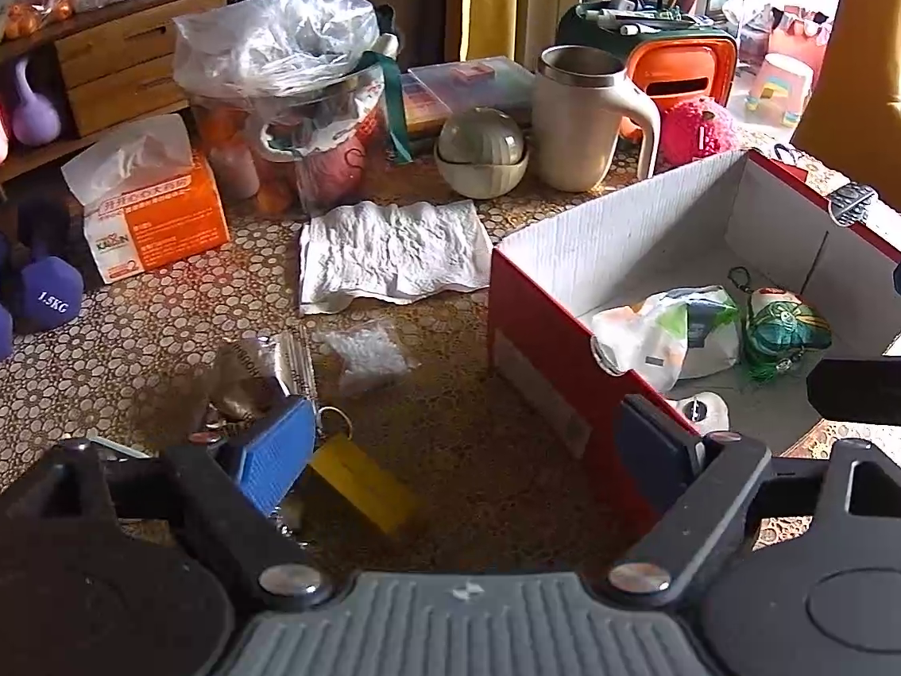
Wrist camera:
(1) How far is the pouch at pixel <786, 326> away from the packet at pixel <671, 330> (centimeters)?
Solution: The 3D distance between the pouch at pixel <786, 326> and the packet at pixel <671, 330> comes to 8.8 cm.
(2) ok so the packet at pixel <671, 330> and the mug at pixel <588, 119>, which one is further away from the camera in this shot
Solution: Between the packet at pixel <671, 330> and the mug at pixel <588, 119>, the object deeper in the scene is the mug.
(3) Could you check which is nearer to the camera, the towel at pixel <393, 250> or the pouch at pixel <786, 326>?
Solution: Looking at the towel at pixel <393, 250> and the pouch at pixel <786, 326>, the camera sits closer to the pouch.
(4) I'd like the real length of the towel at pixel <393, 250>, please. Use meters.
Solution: The estimate for the length of the towel at pixel <393, 250> is 0.170 m.
